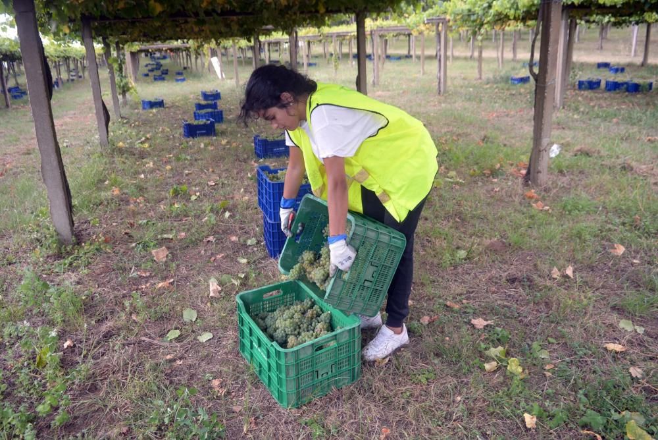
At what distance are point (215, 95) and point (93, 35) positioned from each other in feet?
17.1

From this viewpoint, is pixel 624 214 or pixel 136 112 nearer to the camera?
pixel 624 214

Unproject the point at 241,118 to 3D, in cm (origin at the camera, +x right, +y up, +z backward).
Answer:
(-45, 52, -240)

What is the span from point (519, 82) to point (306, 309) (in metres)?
15.2

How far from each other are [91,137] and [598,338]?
9804 mm

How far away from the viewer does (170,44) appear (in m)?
19.5

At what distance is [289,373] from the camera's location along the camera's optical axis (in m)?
2.40

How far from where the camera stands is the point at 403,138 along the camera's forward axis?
2.47 meters

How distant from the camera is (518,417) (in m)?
2.44

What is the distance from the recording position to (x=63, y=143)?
915 cm

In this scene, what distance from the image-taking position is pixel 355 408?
2.52 meters

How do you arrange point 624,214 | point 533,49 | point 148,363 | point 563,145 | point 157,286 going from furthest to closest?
1. point 563,145
2. point 533,49
3. point 624,214
4. point 157,286
5. point 148,363

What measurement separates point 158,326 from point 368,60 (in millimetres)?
32961

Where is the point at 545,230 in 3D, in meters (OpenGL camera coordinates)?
(2.07, -0.10, -4.48)

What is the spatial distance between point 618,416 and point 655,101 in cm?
1117

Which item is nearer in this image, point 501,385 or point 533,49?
point 501,385

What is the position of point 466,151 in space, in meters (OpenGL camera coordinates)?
(2.11, 1.06, -7.20)

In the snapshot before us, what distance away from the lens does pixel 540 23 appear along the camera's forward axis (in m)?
5.45

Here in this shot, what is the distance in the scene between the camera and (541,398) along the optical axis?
8.36 ft

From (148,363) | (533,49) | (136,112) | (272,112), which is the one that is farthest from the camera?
(136,112)

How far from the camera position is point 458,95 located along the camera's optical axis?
1370 centimetres

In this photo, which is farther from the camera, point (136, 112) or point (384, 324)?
point (136, 112)

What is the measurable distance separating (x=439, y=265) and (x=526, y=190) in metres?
2.20
